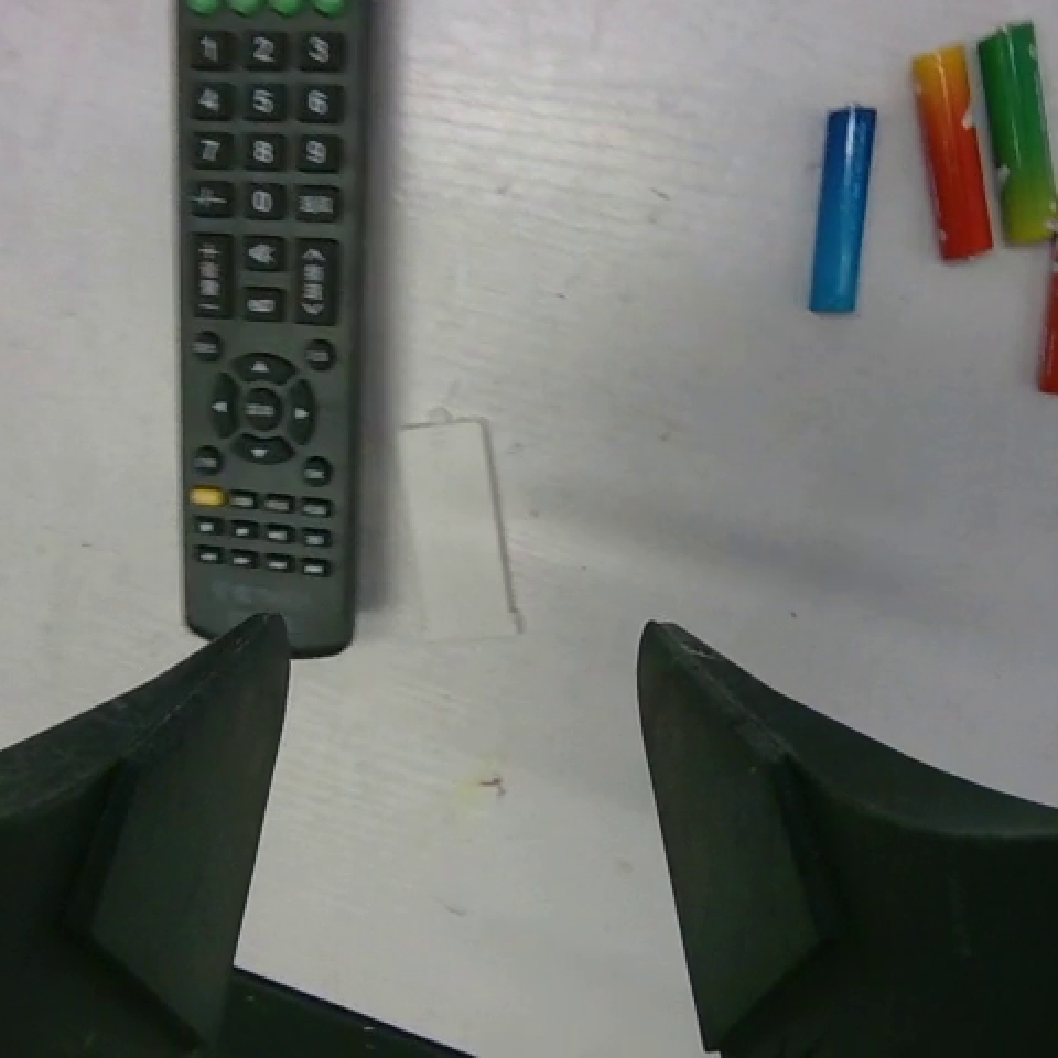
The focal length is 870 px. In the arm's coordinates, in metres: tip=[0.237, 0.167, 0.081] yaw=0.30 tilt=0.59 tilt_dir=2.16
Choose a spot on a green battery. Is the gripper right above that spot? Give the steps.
Green battery: at (1012, 49)
Where the gripper would land: (525, 498)
Offset right in the picture ≈ 0.099 m
Offset up in the picture ≈ 0.103 m
Picture right, in the arm's axes = (cos(yaw), sin(yaw)) = (cos(0.30), sin(0.30)) = (0.955, 0.296)
Picture up, in the arm's axes = (-sin(yaw), cos(yaw)) = (-0.296, 0.955)
Move = offset right × picture right + offset up × picture up = 0.099 × (0.955, 0.296) + 0.103 × (-0.296, 0.955) = (0.064, 0.128) m
Target = tip + move = (0.237, 0.167) + (0.064, 0.128) = (0.301, 0.295) m
Distance to move = √(0.064² + 0.128²) = 0.143 m
Lined up (within 0.02 m)? 0.143 ≥ 0.02, so no
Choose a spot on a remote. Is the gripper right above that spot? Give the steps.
Remote: at (272, 71)
Where the gripper would land: (525, 498)
Offset right in the picture ≈ -0.059 m
Offset up in the picture ≈ 0.102 m
Picture right, in the arm's axes = (cos(yaw), sin(yaw)) = (cos(0.30), sin(0.30)) = (0.955, 0.296)
Picture up, in the arm's axes = (-sin(yaw), cos(yaw)) = (-0.296, 0.955)
Move = offset right × picture right + offset up × picture up = -0.059 × (0.955, 0.296) + 0.102 × (-0.296, 0.955) = (-0.087, 0.080) m
Target = tip + move = (0.237, 0.167) + (-0.087, 0.080) = (0.150, 0.247) m
Distance to move = √((-0.087)² + 0.080²) = 0.118 m
Lined up (within 0.02 m)? 0.118 ≥ 0.02, so no
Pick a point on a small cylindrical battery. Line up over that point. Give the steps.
Small cylindrical battery: at (849, 137)
Where the gripper would land: (525, 498)
Offset right in the picture ≈ 0.070 m
Offset up in the picture ≈ 0.087 m
Picture right, in the arm's axes = (cos(yaw), sin(yaw)) = (cos(0.30), sin(0.30)) = (0.955, 0.296)
Picture up, in the arm's axes = (-sin(yaw), cos(yaw)) = (-0.296, 0.955)
Move = offset right × picture right + offset up × picture up = 0.070 × (0.955, 0.296) + 0.087 × (-0.296, 0.955) = (0.041, 0.104) m
Target = tip + move = (0.237, 0.167) + (0.041, 0.104) = (0.278, 0.271) m
Distance to move = √(0.041² + 0.104²) = 0.112 m
Lined up before the move (within 0.02 m)? 0.112 ≥ 0.02, so no
